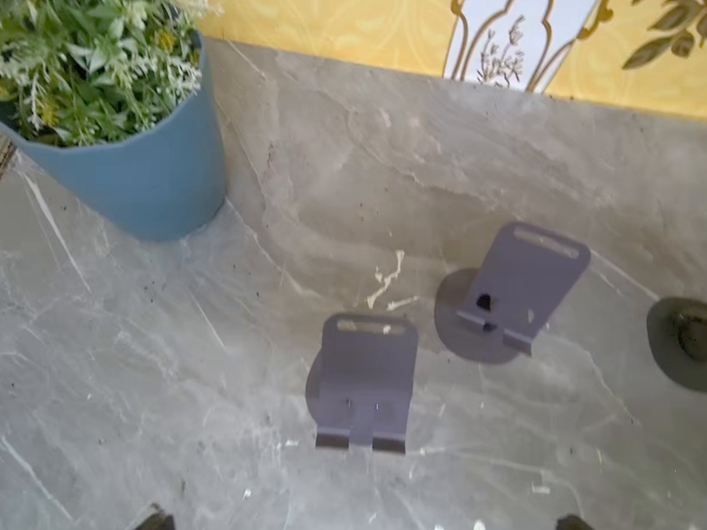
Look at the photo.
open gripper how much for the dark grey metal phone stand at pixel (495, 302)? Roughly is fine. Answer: Approximately 63 millimetres
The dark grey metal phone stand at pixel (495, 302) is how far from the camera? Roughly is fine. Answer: Approximately 278 millimetres
